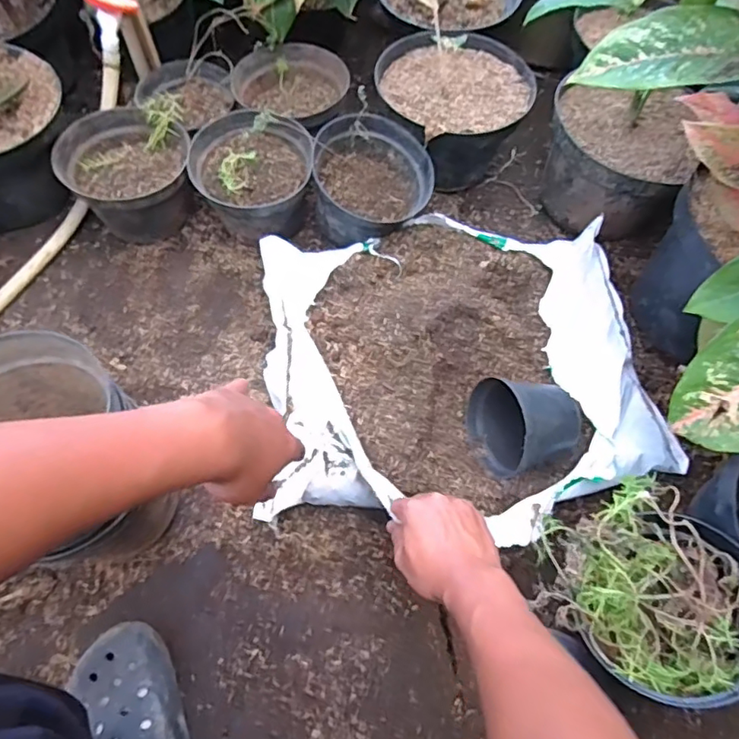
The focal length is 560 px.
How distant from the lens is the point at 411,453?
0.631 metres

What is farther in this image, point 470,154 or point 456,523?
point 470,154

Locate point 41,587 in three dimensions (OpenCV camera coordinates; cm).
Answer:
(-35.7, 23.7, 61.3)

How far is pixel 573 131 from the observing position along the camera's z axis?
774 millimetres

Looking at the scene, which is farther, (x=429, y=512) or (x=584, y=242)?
(x=584, y=242)

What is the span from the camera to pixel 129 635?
0.545 metres

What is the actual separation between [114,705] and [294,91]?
83.4 centimetres

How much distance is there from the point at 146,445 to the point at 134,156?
2.033 ft

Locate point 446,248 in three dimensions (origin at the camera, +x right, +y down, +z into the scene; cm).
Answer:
(11.1, -17.3, 80.7)

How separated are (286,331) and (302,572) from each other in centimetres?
28.9

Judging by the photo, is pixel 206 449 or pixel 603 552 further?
pixel 603 552

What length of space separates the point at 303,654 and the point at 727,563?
1.440 ft

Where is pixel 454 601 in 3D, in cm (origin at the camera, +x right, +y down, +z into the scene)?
(6.8, 18.7, 45.3)

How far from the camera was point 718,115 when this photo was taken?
0.546 metres

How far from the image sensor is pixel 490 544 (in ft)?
1.678

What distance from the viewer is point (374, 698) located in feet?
1.948

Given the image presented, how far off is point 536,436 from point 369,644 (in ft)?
0.959

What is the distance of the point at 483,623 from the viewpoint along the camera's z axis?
16.28 inches

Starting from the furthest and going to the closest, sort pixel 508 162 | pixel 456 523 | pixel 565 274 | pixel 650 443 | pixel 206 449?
pixel 508 162 > pixel 565 274 > pixel 650 443 > pixel 456 523 > pixel 206 449

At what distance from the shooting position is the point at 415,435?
639 mm

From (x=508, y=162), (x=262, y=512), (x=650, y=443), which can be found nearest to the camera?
(x=262, y=512)

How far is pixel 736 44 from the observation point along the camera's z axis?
59.1 cm

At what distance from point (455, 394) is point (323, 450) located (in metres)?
0.196
